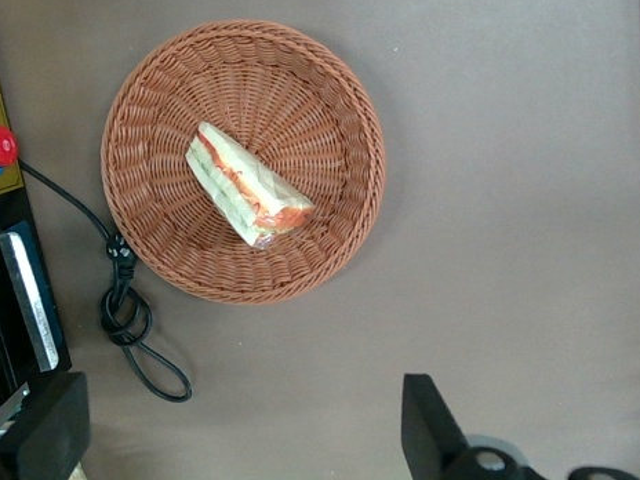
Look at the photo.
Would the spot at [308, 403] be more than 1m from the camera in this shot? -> no
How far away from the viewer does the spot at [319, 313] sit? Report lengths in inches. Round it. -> About 25in.
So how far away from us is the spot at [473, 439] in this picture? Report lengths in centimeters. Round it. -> Close to 69cm.
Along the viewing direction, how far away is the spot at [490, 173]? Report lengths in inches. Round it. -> I'd estimate 24in.
